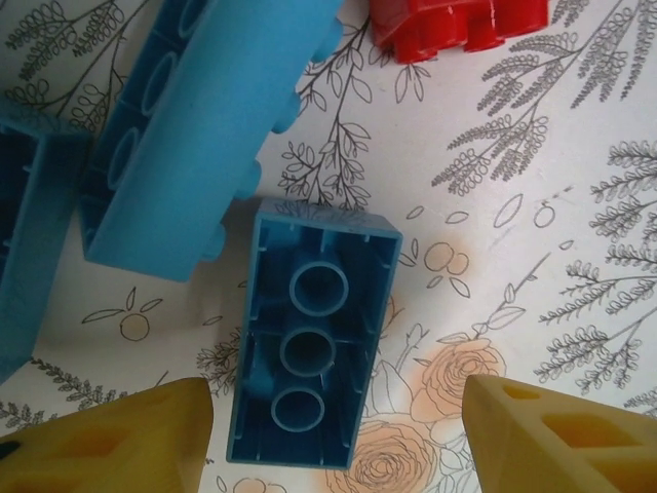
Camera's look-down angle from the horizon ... 73°
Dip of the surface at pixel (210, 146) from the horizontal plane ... 23°
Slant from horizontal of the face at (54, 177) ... 89°
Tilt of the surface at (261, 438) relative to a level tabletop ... 61°
